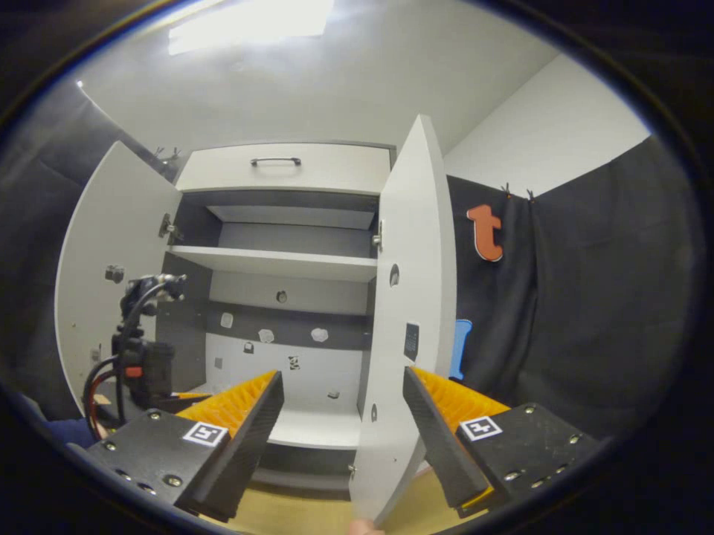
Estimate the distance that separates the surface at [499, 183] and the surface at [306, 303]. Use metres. 1.24 metres
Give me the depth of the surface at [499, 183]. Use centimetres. 111 centimetres
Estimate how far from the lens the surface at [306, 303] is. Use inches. 29 inches
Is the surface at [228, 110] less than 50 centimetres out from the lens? no
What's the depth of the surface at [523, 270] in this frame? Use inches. 31 inches
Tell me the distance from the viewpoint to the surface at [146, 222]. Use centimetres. 32 centimetres
